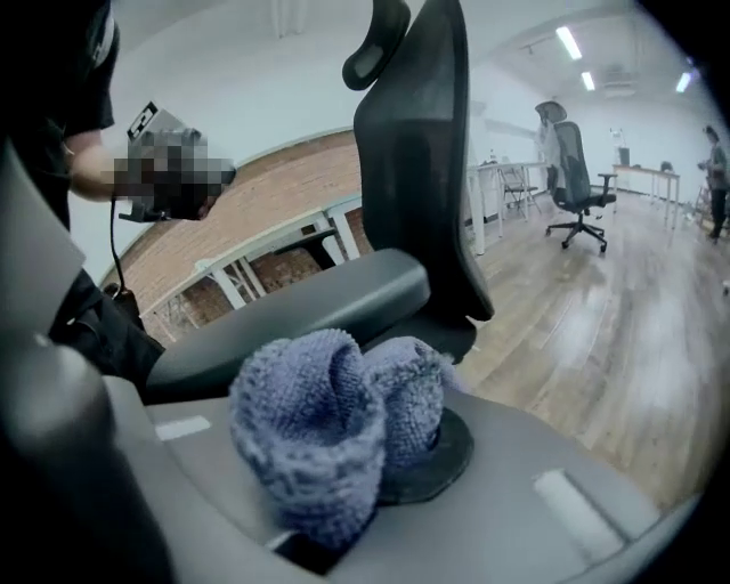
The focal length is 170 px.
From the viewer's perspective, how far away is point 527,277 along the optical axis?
3.059 ft

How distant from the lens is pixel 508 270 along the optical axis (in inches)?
42.19

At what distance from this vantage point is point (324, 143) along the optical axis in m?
1.279

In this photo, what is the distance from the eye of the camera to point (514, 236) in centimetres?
147.2

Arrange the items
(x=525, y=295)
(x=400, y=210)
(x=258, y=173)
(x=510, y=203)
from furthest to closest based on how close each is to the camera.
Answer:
(x=510, y=203) → (x=258, y=173) → (x=525, y=295) → (x=400, y=210)

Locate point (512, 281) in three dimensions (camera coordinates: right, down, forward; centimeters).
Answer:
(97.1, -7.2, 96.4)

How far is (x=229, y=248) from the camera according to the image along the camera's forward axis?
4.295 ft

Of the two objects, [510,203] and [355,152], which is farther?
[510,203]

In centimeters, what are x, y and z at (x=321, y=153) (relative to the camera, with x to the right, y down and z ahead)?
(-43.2, -127.1, 130.8)

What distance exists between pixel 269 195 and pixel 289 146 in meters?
0.476

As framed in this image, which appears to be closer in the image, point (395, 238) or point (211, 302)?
point (395, 238)

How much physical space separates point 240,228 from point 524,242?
105.01 inches

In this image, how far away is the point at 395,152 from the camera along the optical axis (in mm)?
308

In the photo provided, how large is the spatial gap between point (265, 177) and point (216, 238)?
707mm

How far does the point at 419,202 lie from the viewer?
29.2 centimetres

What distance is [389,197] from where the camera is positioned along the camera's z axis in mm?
385

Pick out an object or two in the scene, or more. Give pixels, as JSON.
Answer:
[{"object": "bunched blue-violet cloth", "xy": [319, 428]}]

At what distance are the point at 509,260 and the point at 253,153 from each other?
226.7 centimetres
